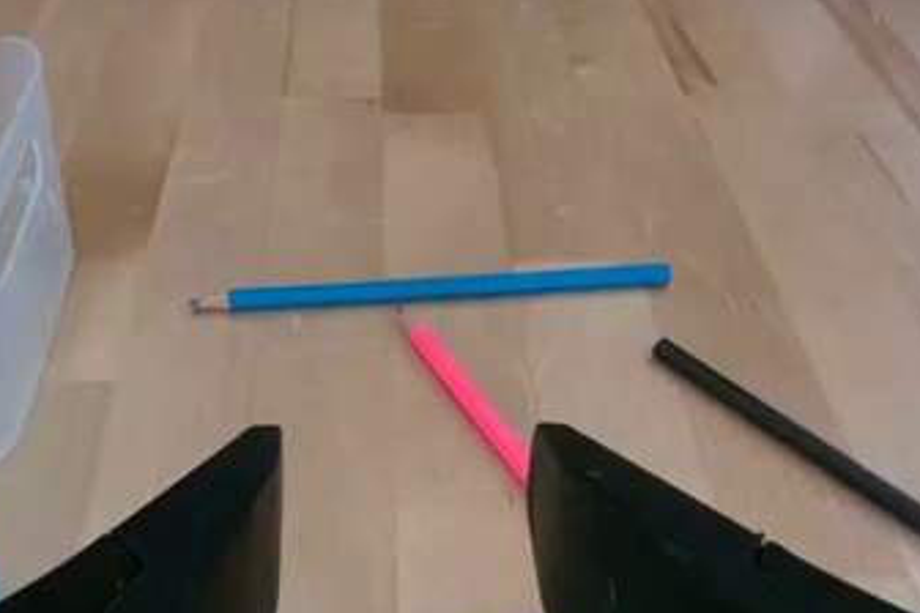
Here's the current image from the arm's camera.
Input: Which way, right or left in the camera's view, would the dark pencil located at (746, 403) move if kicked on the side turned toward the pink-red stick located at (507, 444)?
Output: right
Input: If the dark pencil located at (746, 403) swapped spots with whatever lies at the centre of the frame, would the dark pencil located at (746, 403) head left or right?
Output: left
